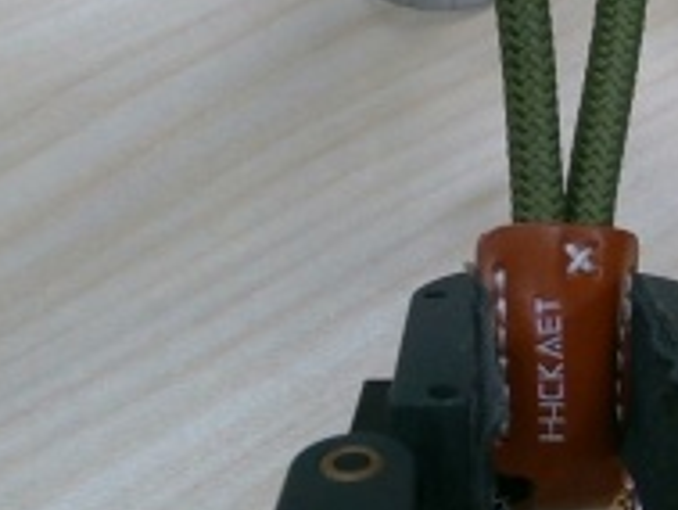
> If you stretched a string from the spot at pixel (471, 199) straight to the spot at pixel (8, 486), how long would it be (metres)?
0.111 metres
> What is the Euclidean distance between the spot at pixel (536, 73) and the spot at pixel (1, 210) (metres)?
0.138 metres
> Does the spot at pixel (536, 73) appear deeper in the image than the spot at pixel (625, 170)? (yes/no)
no
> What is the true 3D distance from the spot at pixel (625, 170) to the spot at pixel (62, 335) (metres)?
0.128 metres
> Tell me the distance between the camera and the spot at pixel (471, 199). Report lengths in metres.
0.176 metres
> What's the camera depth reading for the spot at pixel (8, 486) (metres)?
0.167 metres
